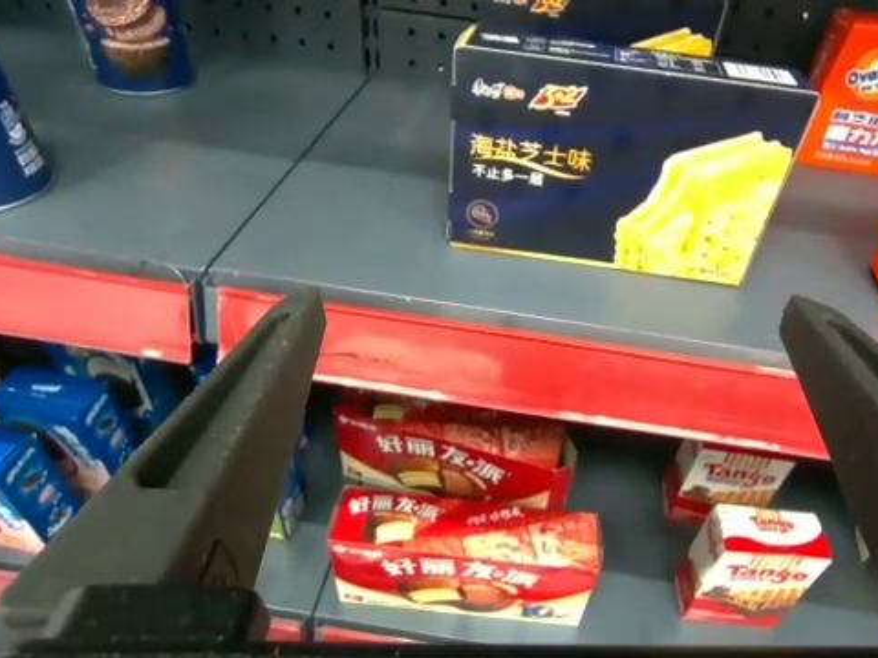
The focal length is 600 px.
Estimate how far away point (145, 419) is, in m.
0.646
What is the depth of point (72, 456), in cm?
58.5
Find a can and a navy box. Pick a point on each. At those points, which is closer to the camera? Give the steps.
Can: at (138, 74), depth ≈ 43.0 cm
Navy box: at (624, 145), depth ≈ 30.0 cm
Depths: 30.0 < 43.0
Closer: navy box
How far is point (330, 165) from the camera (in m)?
0.391
